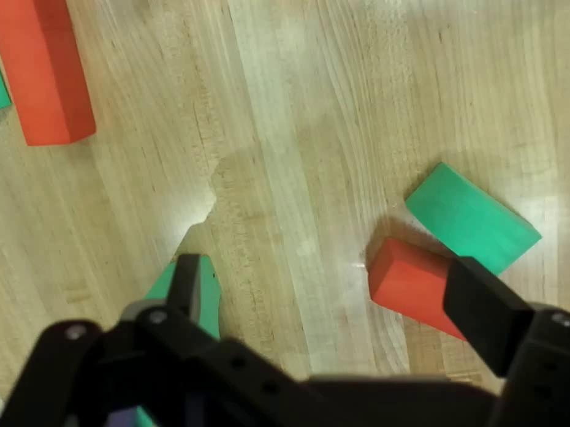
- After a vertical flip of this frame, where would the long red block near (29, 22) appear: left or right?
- Left
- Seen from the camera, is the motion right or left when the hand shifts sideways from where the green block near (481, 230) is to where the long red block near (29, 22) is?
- Left
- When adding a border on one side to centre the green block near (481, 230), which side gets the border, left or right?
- Right
